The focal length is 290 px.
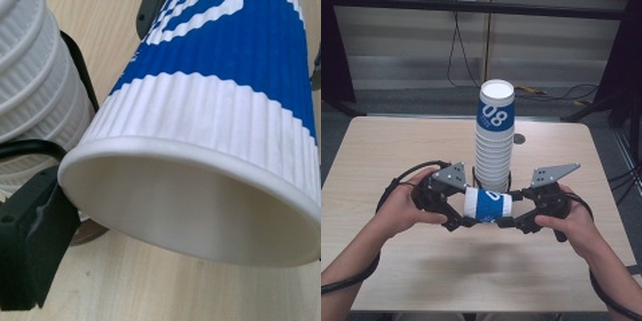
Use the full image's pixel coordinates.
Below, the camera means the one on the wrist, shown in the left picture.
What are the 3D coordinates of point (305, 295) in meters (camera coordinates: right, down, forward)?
(0.103, 0.096, 0.207)

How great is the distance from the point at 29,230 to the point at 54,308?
17.3cm

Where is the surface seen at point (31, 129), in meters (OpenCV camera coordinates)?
(-0.056, -0.014, 0.125)

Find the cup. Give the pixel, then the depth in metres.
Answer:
[208, 134], 0.049 metres

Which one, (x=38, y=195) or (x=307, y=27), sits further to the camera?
(x=307, y=27)

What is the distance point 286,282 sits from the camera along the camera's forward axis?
0.692 feet

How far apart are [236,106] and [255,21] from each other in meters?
0.031

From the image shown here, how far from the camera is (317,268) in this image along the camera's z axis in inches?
8.47

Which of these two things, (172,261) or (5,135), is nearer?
(5,135)

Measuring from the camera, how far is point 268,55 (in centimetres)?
6.5

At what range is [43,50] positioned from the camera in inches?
4.42

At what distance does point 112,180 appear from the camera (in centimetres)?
9.7

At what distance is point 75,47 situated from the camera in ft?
0.546

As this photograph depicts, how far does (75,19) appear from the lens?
1.196 ft

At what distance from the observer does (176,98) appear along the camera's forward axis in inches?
2.14

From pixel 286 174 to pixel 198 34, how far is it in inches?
1.46

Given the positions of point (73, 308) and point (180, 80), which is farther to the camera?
point (73, 308)

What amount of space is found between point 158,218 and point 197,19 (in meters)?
0.066
